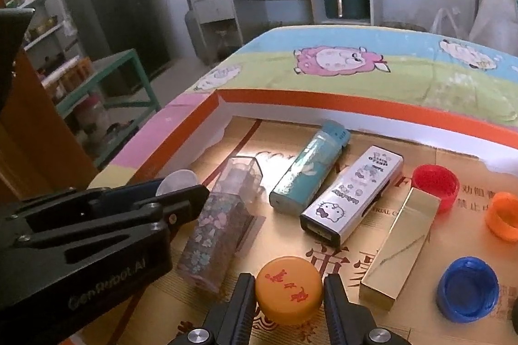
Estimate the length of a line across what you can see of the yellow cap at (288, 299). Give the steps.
Physical size ≈ 3.0 cm
Edges: (288, 256), (288, 325)
Size in pixels = 325 − 256 = 69 px
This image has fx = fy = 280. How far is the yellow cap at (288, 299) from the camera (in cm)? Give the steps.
Depth = focal length × physical size / size in pixels = 280 × 3.0 / 69 = 12.2 cm
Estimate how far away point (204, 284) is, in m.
0.135
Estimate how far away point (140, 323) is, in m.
0.137
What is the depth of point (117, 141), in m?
1.313
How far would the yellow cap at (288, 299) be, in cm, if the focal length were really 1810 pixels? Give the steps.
Depth = focal length × physical size / size in pixels = 1810 × 3.0 / 69 = 78.7 cm
